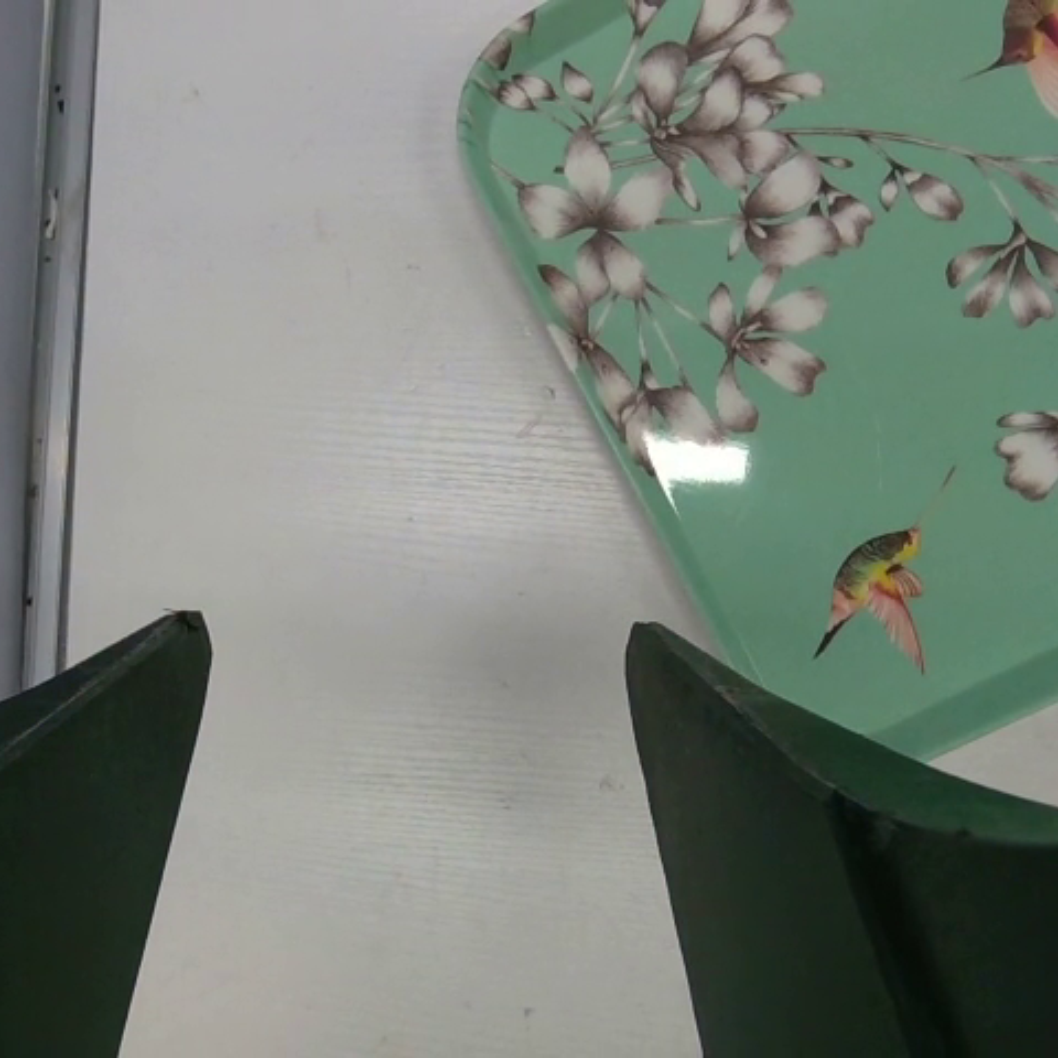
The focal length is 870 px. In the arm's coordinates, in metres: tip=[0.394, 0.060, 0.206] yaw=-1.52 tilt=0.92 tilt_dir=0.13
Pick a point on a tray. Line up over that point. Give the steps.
Tray: pixel (834, 265)
Where the gripper would land: (486, 596)
Offset right in the image ≈ 0.129 m
Offset up in the image ≈ 0.124 m
Image right, in the arm's axes = (cos(yaw), sin(yaw)) = (cos(-1.52), sin(-1.52)) = (0.051, -0.999)
Image up, in the arm's axes = (-sin(yaw), cos(yaw)) = (0.999, 0.051)
Move = offset right × image right + offset up × image up = 0.129 × (0.051, -0.999) + 0.124 × (0.999, 0.051) = (0.130, -0.123) m
New position = tip + move = (0.394, 0.060) + (0.130, -0.123) = (0.524, -0.063) m
Distance to move = √(0.130² + (-0.123)²) = 0.179 m
Lined up before the move (within 0.02 m)? 0.179 ≥ 0.02, so no
